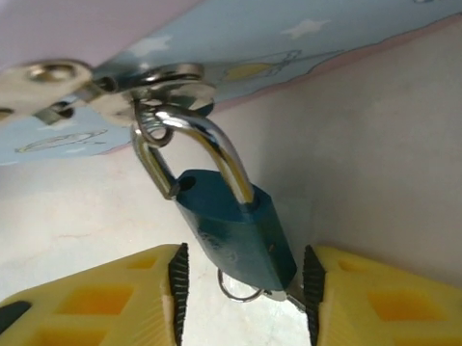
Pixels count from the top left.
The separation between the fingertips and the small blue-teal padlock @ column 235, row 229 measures 2.1 cm.
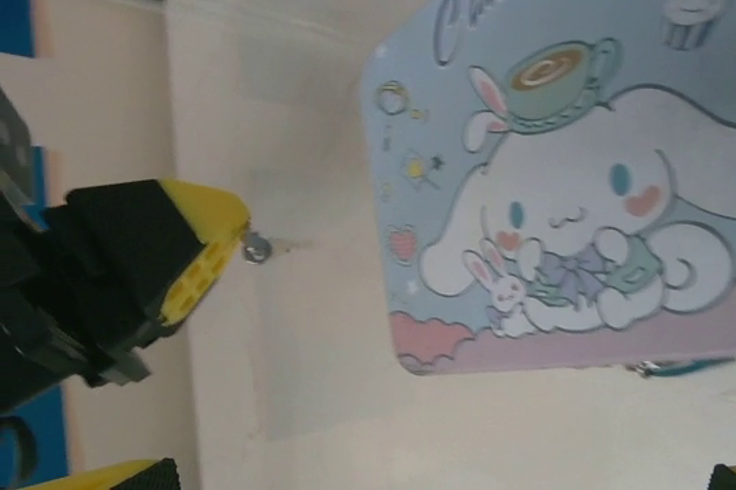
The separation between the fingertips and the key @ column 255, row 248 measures 44.1 cm.
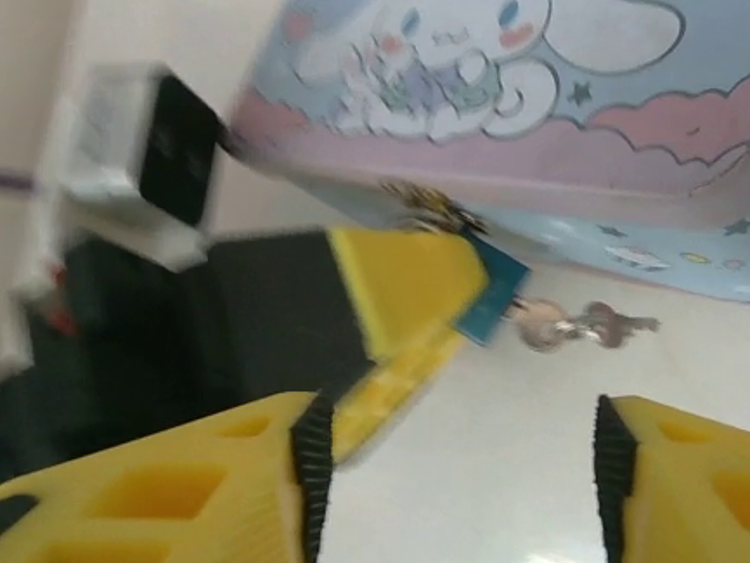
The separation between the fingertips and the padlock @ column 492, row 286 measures 8.7 cm.
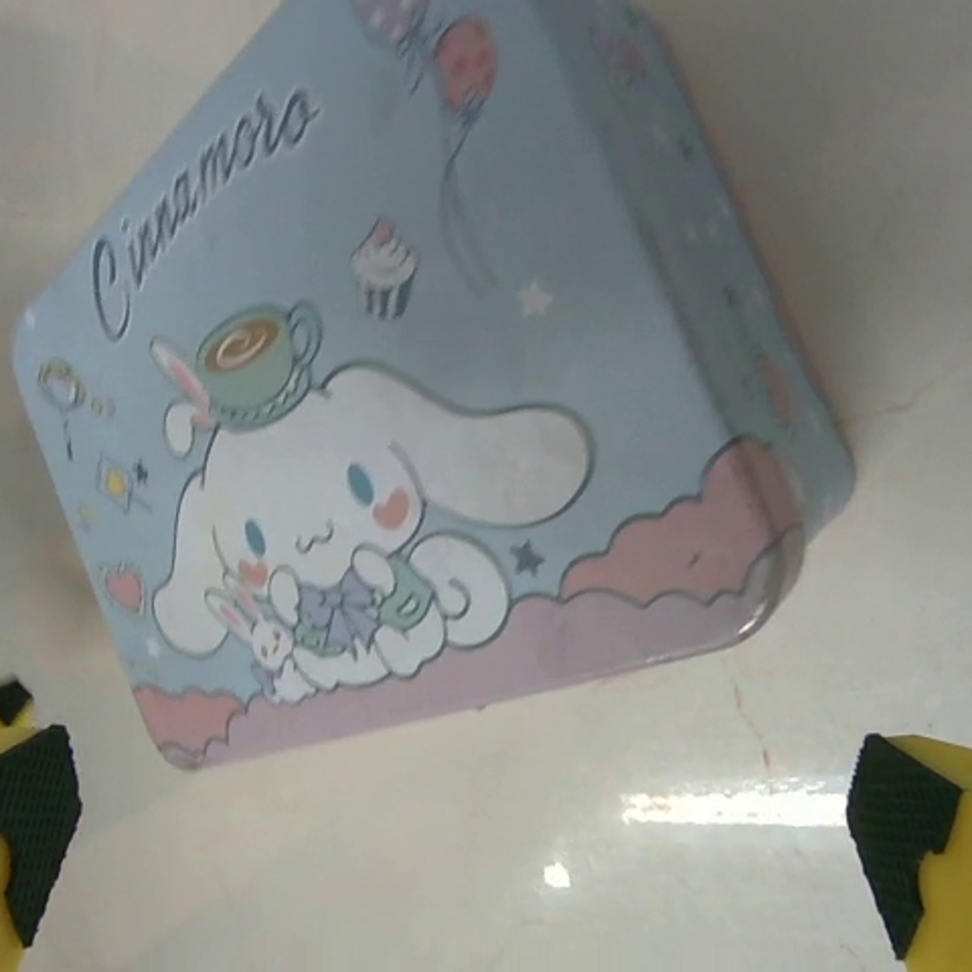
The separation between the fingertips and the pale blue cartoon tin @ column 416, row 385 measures 6.7 cm.
